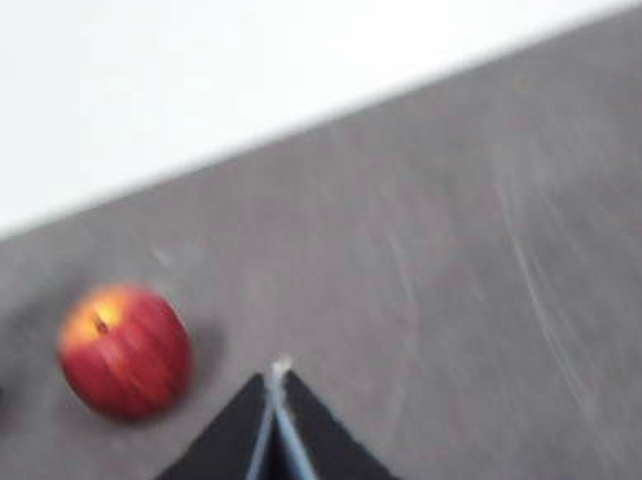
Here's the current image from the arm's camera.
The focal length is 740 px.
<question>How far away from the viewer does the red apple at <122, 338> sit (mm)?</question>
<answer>417 millimetres</answer>
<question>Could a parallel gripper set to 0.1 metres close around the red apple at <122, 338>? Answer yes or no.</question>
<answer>Yes</answer>
